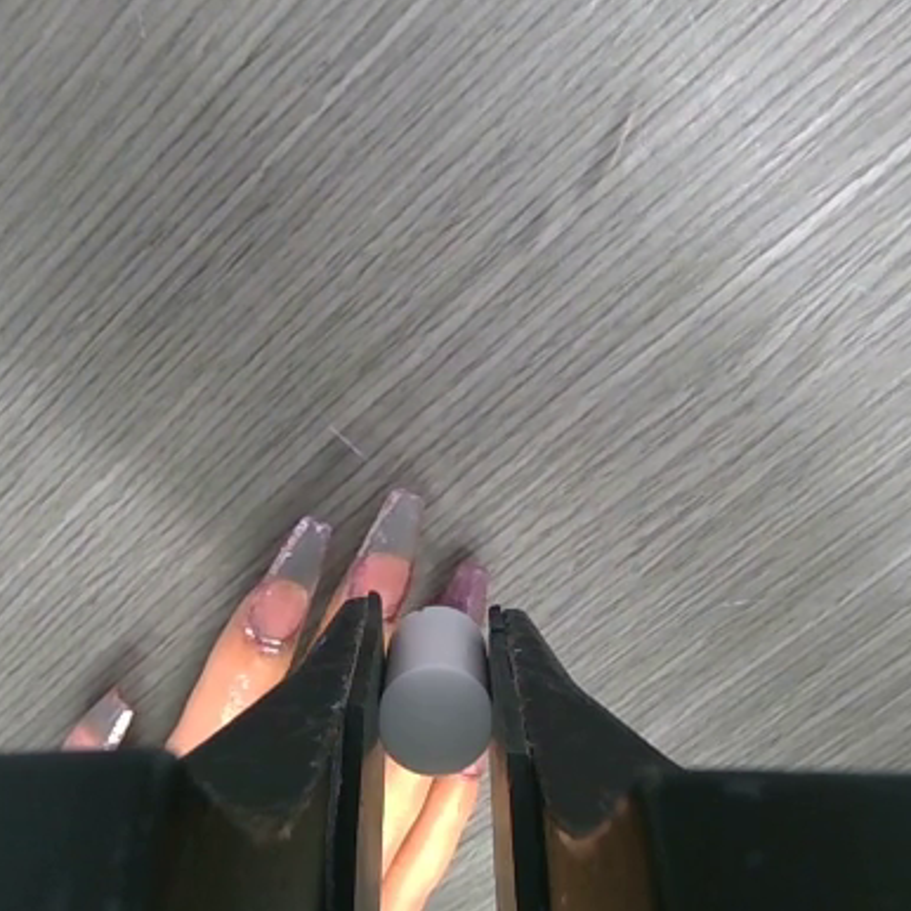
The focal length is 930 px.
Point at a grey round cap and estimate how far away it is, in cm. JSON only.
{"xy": [435, 690], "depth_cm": 12.5}
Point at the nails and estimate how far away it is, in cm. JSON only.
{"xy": [392, 525], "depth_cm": 16.6}
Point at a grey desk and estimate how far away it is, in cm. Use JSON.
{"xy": [765, 237], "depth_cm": 15.7}
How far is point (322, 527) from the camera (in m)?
0.164
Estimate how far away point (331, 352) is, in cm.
16.4
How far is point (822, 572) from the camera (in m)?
0.187
